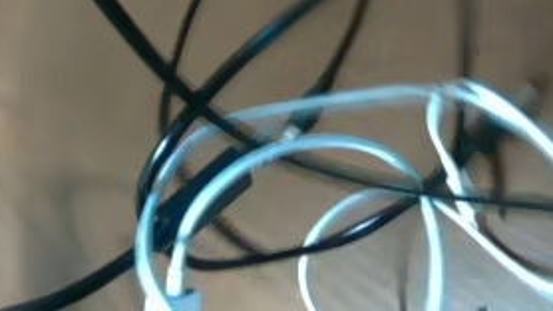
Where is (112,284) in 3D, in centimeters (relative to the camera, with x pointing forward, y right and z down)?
(41.0, -10.5, 8.2)

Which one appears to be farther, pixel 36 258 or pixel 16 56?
pixel 16 56

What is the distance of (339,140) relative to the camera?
31.7cm

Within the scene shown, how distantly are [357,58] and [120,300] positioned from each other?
21.3cm

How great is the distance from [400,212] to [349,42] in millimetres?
90

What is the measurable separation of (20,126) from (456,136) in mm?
367

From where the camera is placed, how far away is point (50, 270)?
0.46 m

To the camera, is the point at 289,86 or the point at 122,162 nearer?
the point at 289,86

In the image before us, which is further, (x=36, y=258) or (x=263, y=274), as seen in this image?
(x=36, y=258)

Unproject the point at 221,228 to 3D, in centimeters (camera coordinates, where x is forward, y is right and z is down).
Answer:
(35.9, -3.1, 4.0)

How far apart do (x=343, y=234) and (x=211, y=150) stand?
0.339 ft

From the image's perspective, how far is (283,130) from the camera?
0.34 m

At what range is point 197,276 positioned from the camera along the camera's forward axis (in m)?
0.36

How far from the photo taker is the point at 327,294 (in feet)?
1.01

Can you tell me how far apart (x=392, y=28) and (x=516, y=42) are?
6.1cm

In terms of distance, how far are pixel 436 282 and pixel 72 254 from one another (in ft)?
0.88

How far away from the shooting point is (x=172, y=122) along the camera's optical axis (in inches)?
15.56

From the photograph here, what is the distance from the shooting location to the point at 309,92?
13.16 inches

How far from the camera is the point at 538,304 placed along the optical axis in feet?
0.82

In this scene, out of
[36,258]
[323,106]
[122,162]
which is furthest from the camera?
[36,258]

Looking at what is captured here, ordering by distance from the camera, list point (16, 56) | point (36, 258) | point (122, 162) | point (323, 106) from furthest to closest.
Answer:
point (16, 56) → point (36, 258) → point (122, 162) → point (323, 106)

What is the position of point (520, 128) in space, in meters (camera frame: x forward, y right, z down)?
(0.264, 0.099, -0.011)

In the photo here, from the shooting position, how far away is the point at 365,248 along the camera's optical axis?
0.30 m
